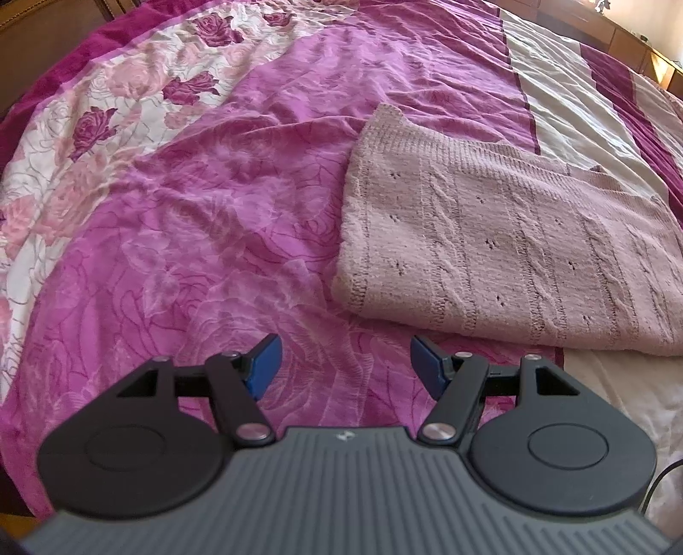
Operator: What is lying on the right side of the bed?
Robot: A folded pink knitted item
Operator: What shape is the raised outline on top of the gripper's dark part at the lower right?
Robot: Oval
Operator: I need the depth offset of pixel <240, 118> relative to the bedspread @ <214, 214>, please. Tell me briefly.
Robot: About 6.4 cm further away.
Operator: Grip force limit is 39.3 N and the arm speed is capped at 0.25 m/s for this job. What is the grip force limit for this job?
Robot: The grip force limit is 39.3 N.
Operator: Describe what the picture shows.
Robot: A gripper is held over a bed with a purple, white and pink bedspread, on which a pale pink cable-knit item is lying.
